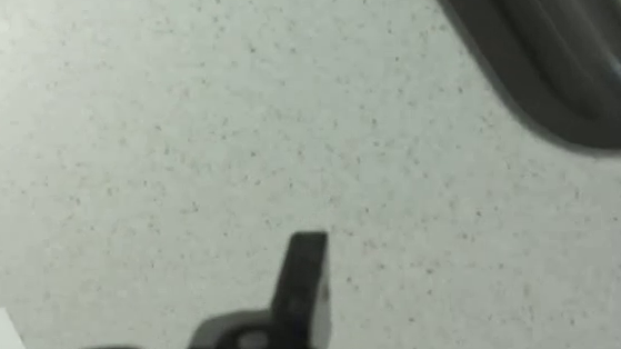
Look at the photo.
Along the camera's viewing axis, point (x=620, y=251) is 28 cm out.
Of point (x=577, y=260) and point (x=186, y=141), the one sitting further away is point (x=186, y=141).
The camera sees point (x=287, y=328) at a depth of 12 cm.
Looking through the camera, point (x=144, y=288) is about 38 cm away.
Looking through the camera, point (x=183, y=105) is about 34 cm away.
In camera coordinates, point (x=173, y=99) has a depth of 34 cm.
